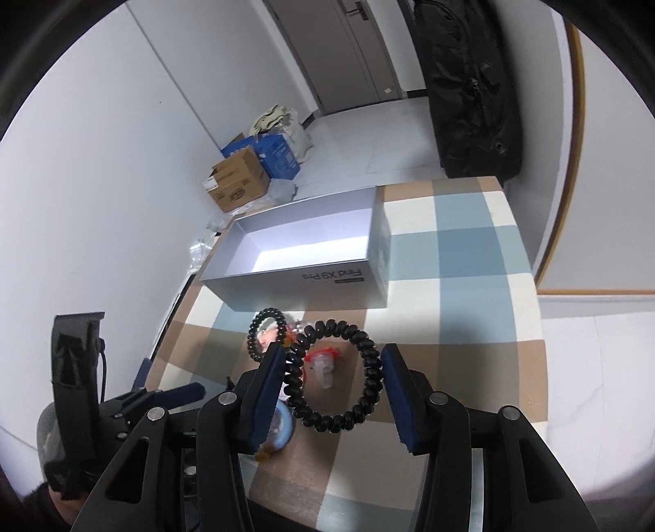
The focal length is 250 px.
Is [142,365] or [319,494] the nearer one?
[319,494]

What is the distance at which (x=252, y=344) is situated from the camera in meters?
0.23

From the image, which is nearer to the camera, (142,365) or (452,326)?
(452,326)

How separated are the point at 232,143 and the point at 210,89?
1.350ft

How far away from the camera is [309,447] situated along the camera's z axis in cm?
16.4

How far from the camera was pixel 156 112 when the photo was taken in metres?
0.77

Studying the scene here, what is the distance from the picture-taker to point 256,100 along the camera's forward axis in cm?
142.0

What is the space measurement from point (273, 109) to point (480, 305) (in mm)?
1546

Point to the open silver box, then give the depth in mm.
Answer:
[295,282], 210 mm

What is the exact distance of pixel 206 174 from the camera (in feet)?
3.71

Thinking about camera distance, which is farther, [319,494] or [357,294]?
[357,294]

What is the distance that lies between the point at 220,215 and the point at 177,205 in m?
0.23

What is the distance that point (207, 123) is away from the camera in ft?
3.57

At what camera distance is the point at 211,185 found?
1057mm

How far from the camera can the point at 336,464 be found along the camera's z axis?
149 millimetres

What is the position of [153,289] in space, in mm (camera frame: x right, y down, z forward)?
(-804, 23, 909)

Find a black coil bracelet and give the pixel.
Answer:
[334,377]

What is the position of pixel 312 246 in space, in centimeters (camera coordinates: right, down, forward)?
(-2.7, -4.4, 30.1)

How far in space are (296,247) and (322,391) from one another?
0.603 ft
